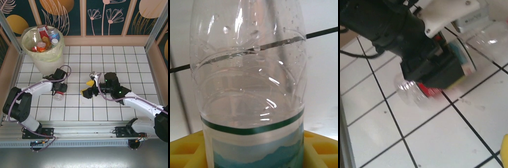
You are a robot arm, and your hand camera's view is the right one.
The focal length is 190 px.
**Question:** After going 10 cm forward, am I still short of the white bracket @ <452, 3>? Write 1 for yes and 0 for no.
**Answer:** 1

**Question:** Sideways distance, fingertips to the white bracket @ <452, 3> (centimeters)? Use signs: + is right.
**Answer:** +5.4

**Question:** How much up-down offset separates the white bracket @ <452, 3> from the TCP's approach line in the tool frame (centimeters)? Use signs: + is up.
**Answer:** +4.6

